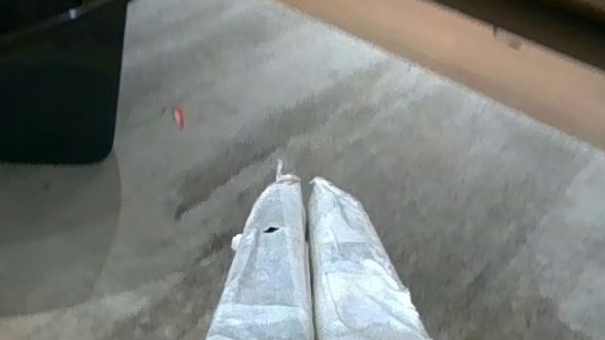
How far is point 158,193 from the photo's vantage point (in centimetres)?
108.4

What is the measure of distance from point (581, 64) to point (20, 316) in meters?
1.324

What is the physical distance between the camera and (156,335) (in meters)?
0.865

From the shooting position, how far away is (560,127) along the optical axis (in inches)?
54.50

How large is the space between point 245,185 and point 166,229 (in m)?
0.165

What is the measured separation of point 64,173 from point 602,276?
2.873 feet

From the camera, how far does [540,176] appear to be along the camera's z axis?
1.240 m

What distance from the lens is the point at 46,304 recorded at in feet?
2.888

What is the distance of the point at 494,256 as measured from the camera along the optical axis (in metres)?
1.064

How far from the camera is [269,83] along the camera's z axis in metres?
1.379

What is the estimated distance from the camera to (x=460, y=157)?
125.7cm

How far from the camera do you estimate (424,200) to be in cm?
115.1

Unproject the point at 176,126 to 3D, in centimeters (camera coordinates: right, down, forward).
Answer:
(-23.7, -8.0, 123.1)

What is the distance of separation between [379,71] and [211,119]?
40.5 centimetres

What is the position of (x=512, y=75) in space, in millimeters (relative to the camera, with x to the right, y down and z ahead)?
(449, -200, 1525)

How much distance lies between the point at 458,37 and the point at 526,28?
19.5 cm

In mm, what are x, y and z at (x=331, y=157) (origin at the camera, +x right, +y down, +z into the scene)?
(46, -21, 1213)
